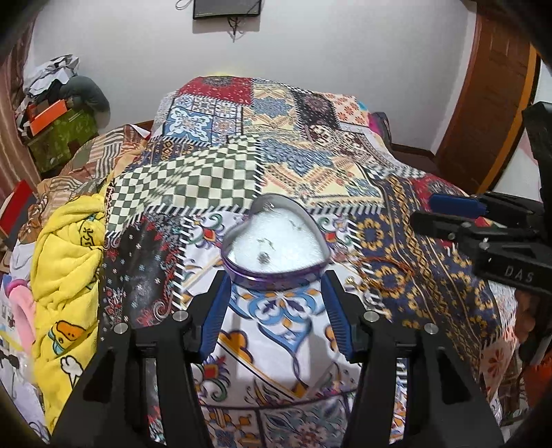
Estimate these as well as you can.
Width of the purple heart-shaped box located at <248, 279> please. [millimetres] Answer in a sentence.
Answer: The width across the purple heart-shaped box located at <248, 279> works out to 91 mm.
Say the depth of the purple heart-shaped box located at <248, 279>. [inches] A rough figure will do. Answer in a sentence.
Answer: The range from the camera to the purple heart-shaped box located at <248, 279> is 7 in.
